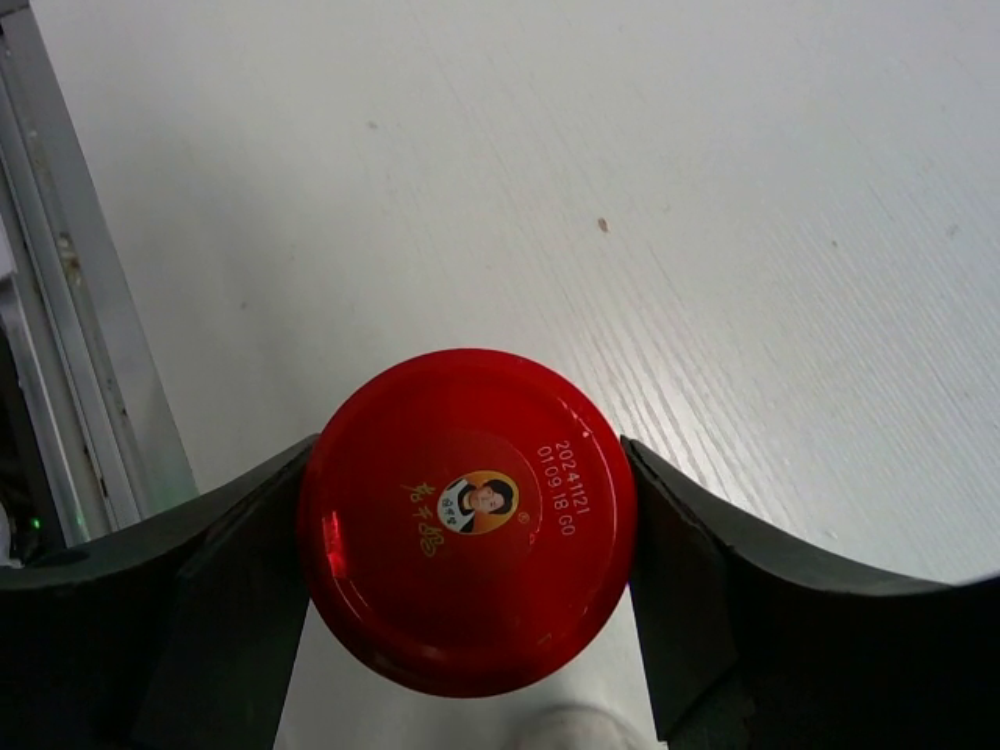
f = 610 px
In reality, the red-lidded jar is 6.3 centimetres wide.
From the viewpoint of this photo, the red-lidded jar is 11.3 centimetres away.
